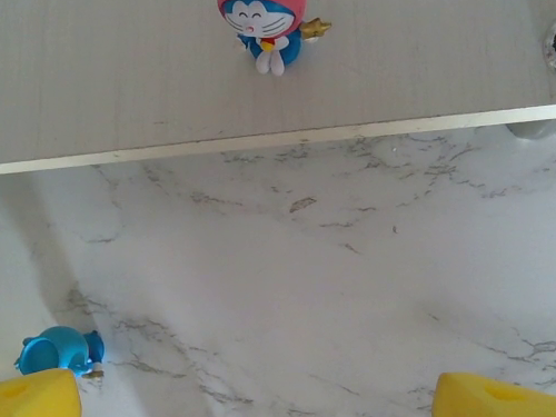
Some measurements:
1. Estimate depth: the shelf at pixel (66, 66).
20 cm
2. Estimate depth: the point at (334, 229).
23 cm
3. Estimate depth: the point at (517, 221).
21 cm
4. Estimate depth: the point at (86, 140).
19 cm
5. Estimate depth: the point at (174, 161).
25 cm
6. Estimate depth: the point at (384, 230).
22 cm
